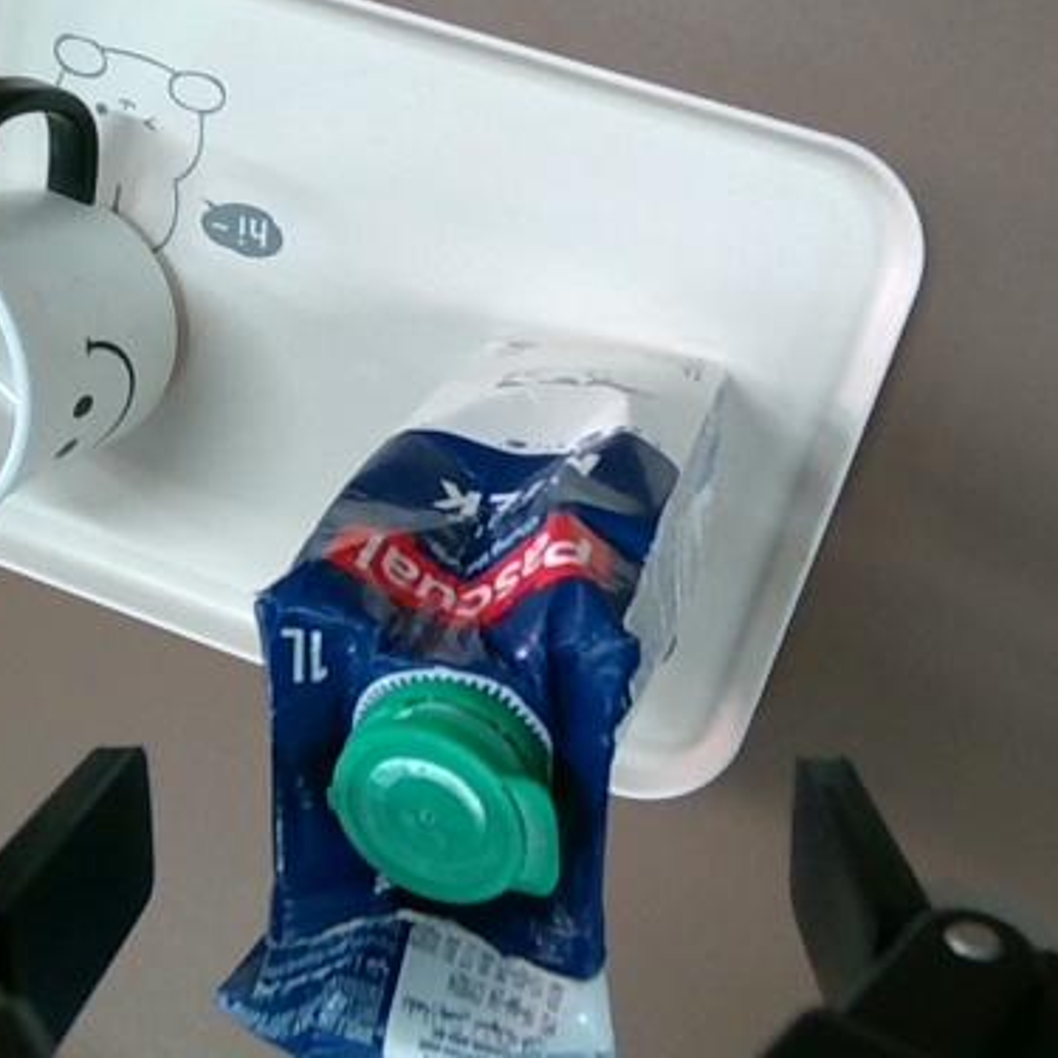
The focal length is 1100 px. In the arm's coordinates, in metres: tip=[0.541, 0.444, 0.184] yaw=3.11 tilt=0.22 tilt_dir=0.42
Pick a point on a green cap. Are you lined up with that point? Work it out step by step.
Green cap: pixel (438, 791)
Where the gripper would land: (482, 782)
Gap right in the picture ≈ -0.004 m
Gap up in the picture ≈ 0.005 m
Picture right, in the arm's axes = (cos(yaw), sin(yaw)) = (cos(3.11), sin(3.11)) = (-1.000, 0.032)
Picture up, in the arm's axes = (-sin(yaw), cos(yaw)) = (-0.032, -1.000)
Move = gap right × picture right + gap up × picture up = -0.004 × (-1.000, 0.032) + 0.005 × (-0.032, -1.000) = (0.004, -0.005) m
Goal = tip + move = (0.541, 0.444) + (0.004, -0.005) = (0.545, 0.439) m
Distance to move = √(0.004² + (-0.005)²) = 0.006 m
Lined up (within 0.02 m)? 0.006 < 0.02, so yes
